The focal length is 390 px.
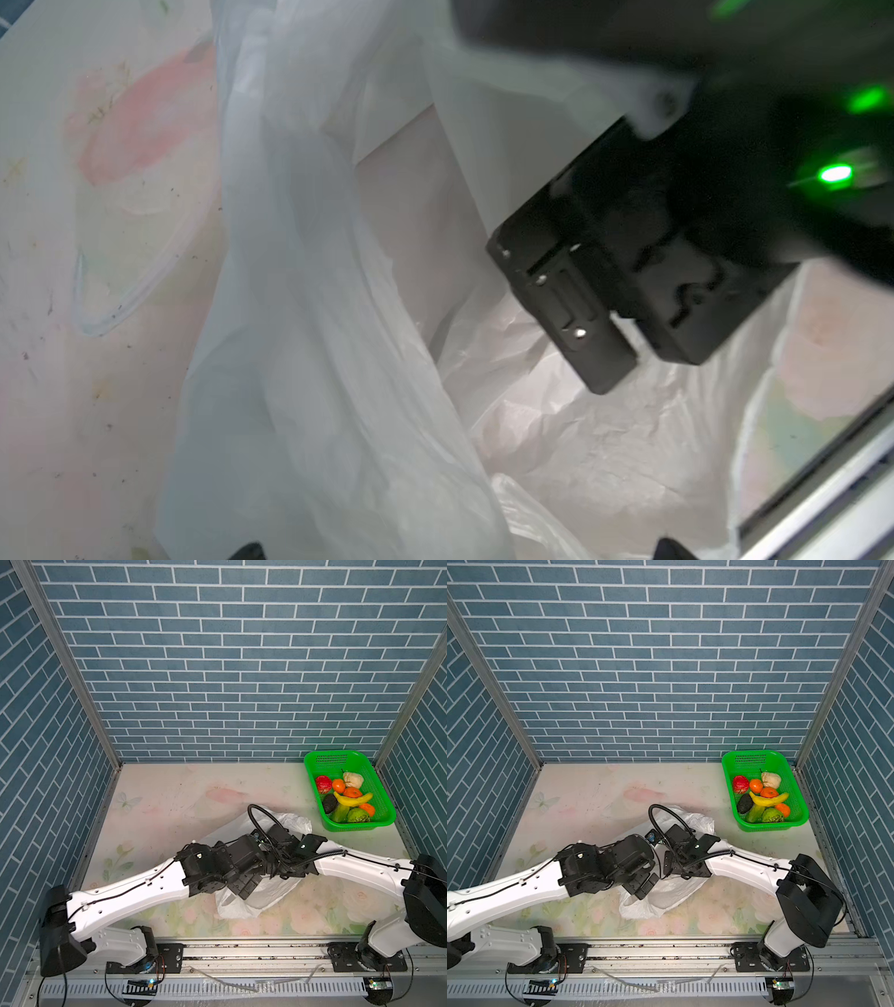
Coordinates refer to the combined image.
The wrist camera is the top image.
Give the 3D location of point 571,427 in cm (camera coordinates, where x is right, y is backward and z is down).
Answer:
(8.0, -23.7, 8.9)

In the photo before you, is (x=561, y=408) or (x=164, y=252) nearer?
(x=561, y=408)

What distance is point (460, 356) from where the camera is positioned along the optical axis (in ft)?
0.832

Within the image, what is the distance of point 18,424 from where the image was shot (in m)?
0.325

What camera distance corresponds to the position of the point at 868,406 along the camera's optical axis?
0.716 feet

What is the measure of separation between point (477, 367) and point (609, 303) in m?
0.146

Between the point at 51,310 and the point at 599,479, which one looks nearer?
the point at 599,479

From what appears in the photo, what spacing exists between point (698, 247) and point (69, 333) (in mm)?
450

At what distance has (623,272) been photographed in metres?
0.104

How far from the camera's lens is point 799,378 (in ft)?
0.746

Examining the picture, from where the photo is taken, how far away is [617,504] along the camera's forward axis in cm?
22.5

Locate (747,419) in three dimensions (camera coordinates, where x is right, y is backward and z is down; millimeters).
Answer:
(186, -226, 80)

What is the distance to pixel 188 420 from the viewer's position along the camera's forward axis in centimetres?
28.6

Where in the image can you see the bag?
(337,314)

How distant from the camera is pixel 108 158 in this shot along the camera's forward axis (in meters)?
0.357

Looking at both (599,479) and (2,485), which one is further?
(2,485)

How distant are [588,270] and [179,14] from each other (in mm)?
426

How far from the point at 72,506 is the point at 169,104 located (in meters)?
0.318
